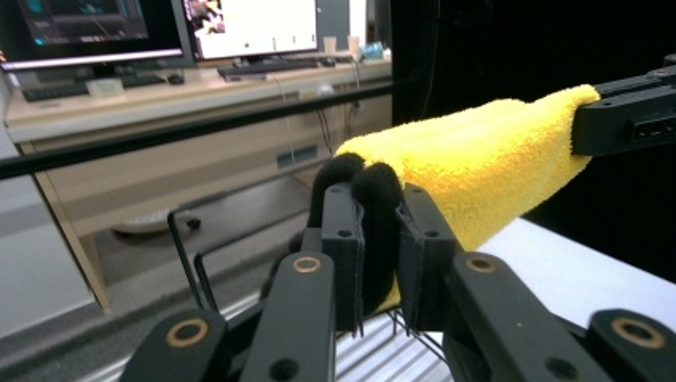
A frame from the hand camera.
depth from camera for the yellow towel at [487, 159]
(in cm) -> 12.3 cm
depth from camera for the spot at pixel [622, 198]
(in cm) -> 114.0 cm
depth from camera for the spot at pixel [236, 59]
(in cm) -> 160.0 cm
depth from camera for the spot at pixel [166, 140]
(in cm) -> 90.9 cm
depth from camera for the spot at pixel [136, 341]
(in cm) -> 116.9 cm
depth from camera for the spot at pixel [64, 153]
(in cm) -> 78.4 cm
